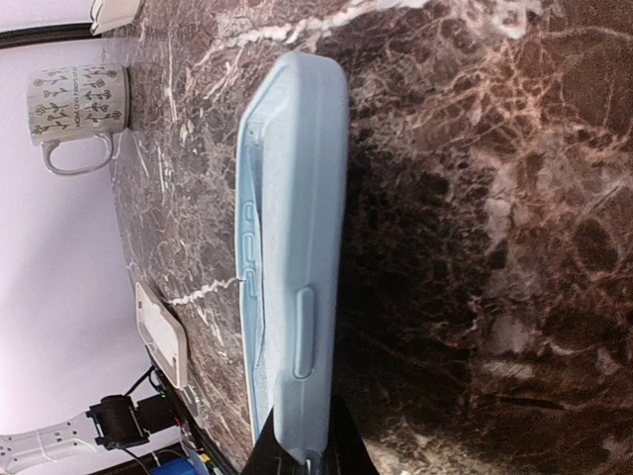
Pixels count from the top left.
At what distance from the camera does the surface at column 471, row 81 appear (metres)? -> 0.062 metres
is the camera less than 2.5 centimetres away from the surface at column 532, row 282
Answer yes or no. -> no
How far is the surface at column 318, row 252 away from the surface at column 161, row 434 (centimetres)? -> 86.6 centimetres
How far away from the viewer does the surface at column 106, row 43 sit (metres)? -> 0.477 metres
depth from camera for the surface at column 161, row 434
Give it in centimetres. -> 68.4 centimetres
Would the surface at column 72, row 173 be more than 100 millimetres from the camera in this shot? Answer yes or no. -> yes
